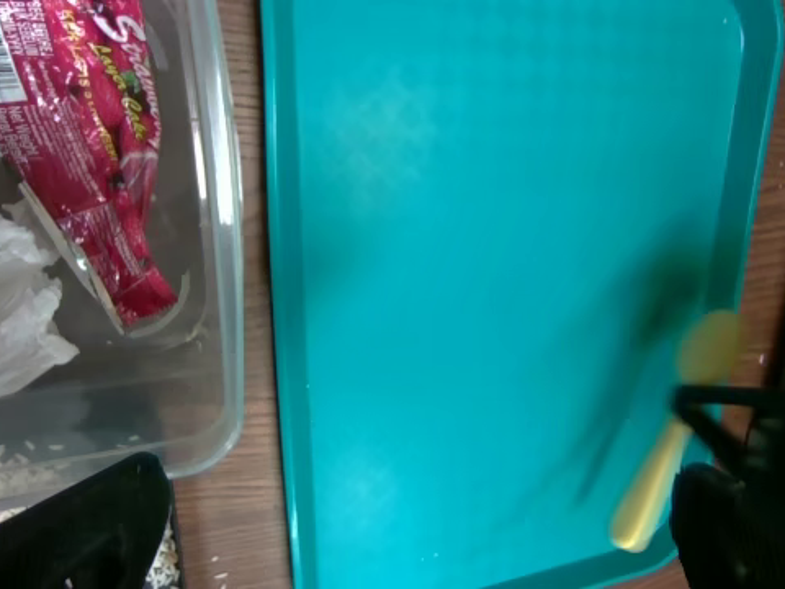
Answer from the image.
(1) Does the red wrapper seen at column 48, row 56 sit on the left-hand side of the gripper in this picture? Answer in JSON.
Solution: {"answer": true}
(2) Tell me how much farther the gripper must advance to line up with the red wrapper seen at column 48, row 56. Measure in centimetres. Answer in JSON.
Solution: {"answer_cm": 14.7}
